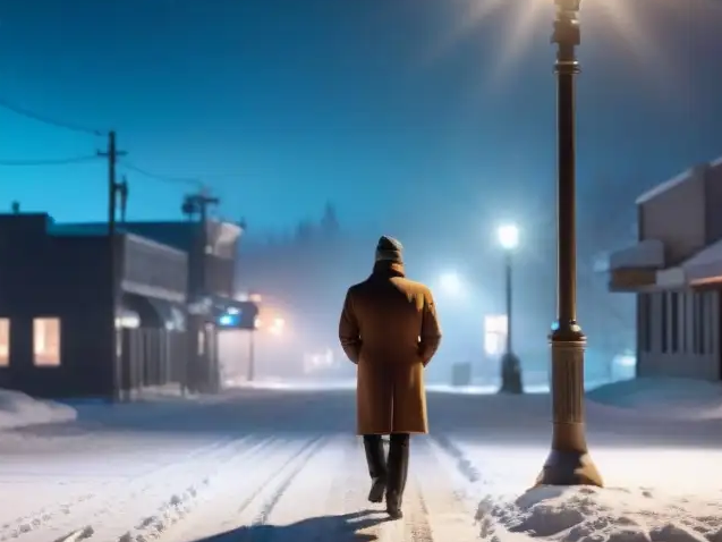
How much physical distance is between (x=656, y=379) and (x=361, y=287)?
3233cm

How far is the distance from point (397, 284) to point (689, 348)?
33.8m

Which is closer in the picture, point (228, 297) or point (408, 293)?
point (408, 293)

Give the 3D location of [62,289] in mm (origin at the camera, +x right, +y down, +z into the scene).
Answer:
(-9908, 620, 49670)

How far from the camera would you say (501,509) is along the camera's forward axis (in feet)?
37.8

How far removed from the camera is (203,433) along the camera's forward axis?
25190mm

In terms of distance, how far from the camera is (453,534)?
10.6 meters

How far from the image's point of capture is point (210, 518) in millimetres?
11883

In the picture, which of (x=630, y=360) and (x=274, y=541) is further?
(x=630, y=360)

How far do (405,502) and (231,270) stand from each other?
62265 millimetres

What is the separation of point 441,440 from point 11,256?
29939 mm

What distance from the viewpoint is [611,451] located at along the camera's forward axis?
63.2 ft

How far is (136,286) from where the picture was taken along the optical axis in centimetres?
5361

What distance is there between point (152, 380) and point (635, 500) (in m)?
46.1

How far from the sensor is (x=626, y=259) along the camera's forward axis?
4708cm

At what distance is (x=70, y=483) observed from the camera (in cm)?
1509

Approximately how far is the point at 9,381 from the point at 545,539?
4188cm

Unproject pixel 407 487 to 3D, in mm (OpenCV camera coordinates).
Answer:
(455, 2111, 14575)

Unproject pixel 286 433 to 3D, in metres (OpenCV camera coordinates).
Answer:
(-1.24, 2.69, 24.71)

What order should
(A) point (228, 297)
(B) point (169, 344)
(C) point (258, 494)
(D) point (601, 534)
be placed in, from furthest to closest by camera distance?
(A) point (228, 297) → (B) point (169, 344) → (C) point (258, 494) → (D) point (601, 534)

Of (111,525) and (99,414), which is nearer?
(111,525)

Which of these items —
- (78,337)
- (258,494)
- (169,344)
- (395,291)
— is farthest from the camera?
(169,344)

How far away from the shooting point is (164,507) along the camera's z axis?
12.5m
